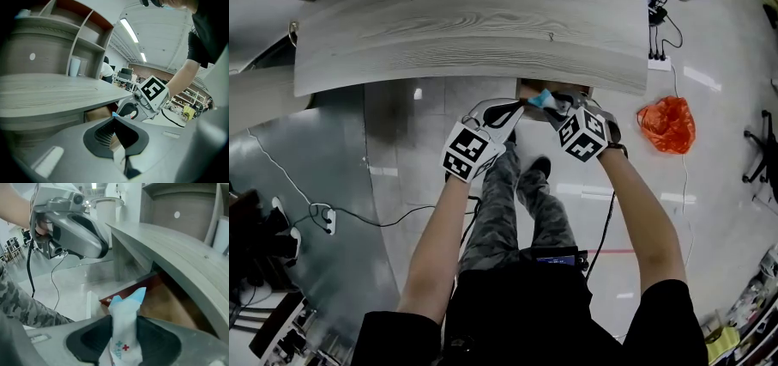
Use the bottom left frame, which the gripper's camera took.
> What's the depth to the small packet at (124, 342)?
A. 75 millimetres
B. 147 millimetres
A
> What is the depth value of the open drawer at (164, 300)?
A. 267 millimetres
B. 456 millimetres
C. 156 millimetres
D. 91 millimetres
C
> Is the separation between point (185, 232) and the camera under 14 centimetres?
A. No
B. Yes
A
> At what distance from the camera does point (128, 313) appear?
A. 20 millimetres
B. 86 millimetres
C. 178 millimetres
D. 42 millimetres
B
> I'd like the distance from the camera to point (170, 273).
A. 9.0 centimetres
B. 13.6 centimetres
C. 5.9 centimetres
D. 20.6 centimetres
C
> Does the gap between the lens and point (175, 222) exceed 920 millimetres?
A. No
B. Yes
A
